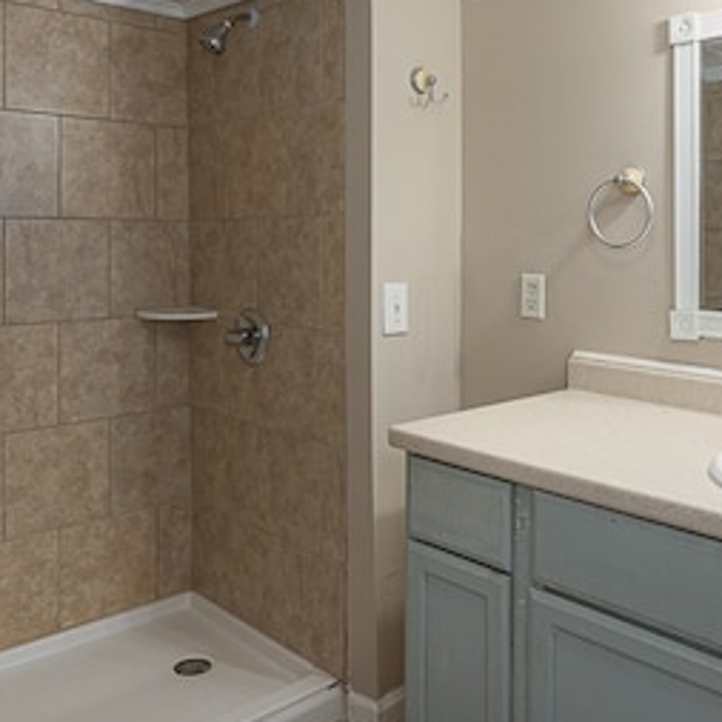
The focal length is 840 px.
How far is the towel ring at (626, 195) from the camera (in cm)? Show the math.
Edge pixels: (625, 167), (625, 249)
Physical span ≈ 20.0 cm
Span in pixels = 249 − 167 = 82 px
Distance from the camera = focal length × physical span ÷ span in pixels = 840 × 20.0 ÷ 82 = 204.9 cm
